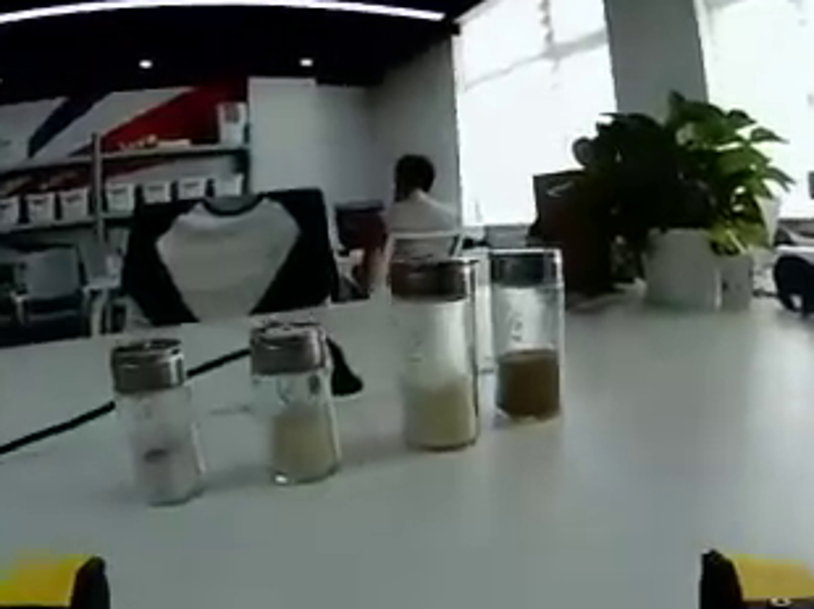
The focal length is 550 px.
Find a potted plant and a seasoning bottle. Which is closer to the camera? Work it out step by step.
Potted plant: at (681, 185), depth ~ 80.3 cm
Seasoning bottle: at (290, 350), depth ~ 30.1 cm
Depths: 30.1 < 80.3
Closer: seasoning bottle
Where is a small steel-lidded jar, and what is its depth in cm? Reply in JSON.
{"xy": [148, 368], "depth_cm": 26.9}
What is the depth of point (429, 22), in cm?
433.3
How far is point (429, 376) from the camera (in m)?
0.339
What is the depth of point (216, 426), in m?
0.413
